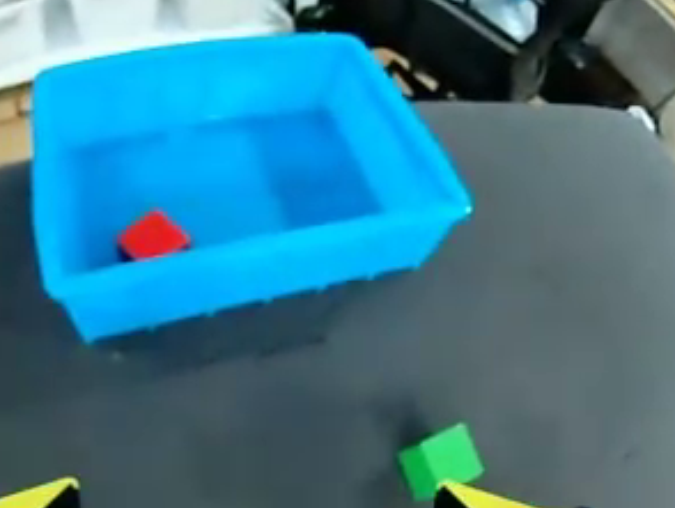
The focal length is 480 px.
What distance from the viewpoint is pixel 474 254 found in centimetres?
35.2

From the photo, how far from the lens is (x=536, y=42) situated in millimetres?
1052

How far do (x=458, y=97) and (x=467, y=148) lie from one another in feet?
2.579

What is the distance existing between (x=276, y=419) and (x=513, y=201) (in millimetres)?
276

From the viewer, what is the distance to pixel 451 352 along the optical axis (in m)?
0.300

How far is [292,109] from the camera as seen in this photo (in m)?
0.369

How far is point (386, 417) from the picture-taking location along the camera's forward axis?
26.5 centimetres

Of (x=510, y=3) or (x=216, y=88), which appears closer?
(x=216, y=88)

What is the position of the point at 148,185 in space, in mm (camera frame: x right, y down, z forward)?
(-123, -48, 301)

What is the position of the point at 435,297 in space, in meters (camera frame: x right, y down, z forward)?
(0.066, 0.028, 0.320)

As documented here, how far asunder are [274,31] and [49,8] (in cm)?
69.5

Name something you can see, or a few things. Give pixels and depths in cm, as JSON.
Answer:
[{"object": "red cube", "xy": [157, 235], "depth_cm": 25.1}]

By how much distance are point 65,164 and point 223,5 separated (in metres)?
1.204

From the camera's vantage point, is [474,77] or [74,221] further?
[474,77]

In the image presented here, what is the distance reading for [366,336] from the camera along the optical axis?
0.289 meters

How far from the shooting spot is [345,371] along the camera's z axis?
0.895 ft

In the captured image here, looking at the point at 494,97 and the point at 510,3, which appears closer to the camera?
the point at 494,97

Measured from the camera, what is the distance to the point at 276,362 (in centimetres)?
26.4
